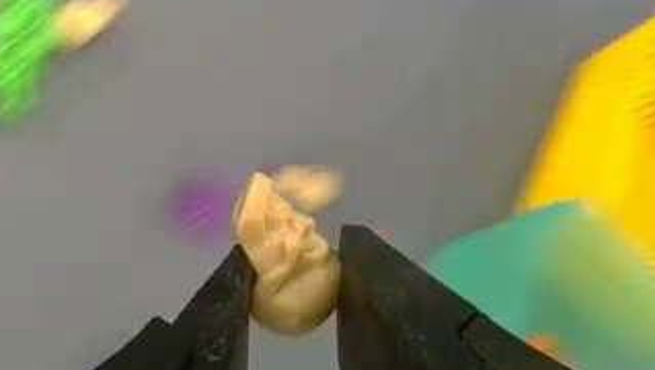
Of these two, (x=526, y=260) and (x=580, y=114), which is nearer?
(x=526, y=260)

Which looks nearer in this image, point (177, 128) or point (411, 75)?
point (177, 128)

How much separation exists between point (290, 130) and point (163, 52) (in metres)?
0.064

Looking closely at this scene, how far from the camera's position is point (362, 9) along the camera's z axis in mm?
321

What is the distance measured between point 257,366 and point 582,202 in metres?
0.140

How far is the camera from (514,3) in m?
0.386

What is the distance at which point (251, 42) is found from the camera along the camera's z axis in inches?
11.09

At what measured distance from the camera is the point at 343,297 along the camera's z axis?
90mm

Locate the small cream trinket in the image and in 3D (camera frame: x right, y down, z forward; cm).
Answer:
[288, 282], at (-0.6, 1.4, 9.8)

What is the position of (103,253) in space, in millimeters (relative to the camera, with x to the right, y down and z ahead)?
(-80, 25, 230)

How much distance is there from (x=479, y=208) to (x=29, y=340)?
0.219m

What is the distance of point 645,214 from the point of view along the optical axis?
0.409m

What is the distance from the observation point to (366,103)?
31.2cm

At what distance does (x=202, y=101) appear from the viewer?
263mm

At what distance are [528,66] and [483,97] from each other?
0.043 meters

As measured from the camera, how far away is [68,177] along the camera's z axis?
0.226 meters

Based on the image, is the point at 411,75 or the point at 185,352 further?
the point at 411,75

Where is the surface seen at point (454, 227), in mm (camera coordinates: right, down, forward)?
(57, 19, 330)
